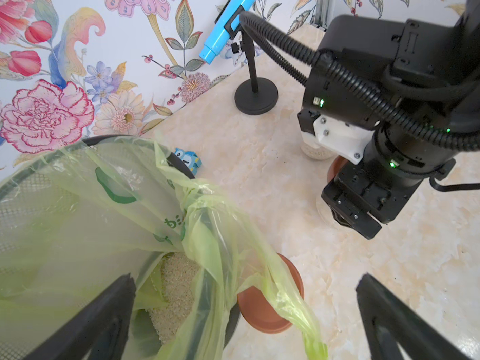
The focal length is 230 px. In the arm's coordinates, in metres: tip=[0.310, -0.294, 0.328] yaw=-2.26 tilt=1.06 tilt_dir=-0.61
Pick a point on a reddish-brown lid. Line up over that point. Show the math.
Reddish-brown lid: pixel (262, 317)
Where the gripper would land: (263, 303)
Gap right in the image ~ -0.010 m
Gap up in the image ~ -0.007 m
Image right, in the arm's axes = (cos(yaw), sin(yaw)) = (cos(-2.26), sin(-2.26)) = (-0.636, -0.772)
Image up, in the arm's axes = (-sin(yaw), cos(yaw)) = (0.772, -0.636)
Move = gap right * image right + gap up * image up = -0.010 * (-0.636, -0.772) + (-0.007) * (0.772, -0.636) = (0.001, 0.012) m
New position = tip + move = (0.310, -0.294) + (0.001, 0.012) = (0.311, -0.282) m
Length of the move = sqrt(0.001**2 + 0.012**2) = 0.012 m
Lined up before moving (within 0.02 m)? 0.012 < 0.02, so yes
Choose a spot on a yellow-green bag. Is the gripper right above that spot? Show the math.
Yellow-green bag: pixel (83, 221)
Where the gripper would land: (263, 303)
Gap right in the image ~ -0.205 m
Gap up in the image ~ 0.079 m
Image right, in the arm's axes = (cos(yaw), sin(yaw)) = (cos(-2.26), sin(-2.26)) = (-0.636, -0.772)
Image up, in the arm's axes = (-sin(yaw), cos(yaw)) = (0.772, -0.636)
Move = gap right * image right + gap up * image up = -0.205 * (-0.636, -0.772) + 0.079 * (0.772, -0.636) = (0.191, 0.108) m
New position = tip + move = (0.310, -0.294) + (0.191, 0.108) = (0.501, -0.186) m
Length of the move = sqrt(0.191**2 + 0.108**2) = 0.219 m
Lined up (within 0.02 m)? 0.219 >= 0.02, so no
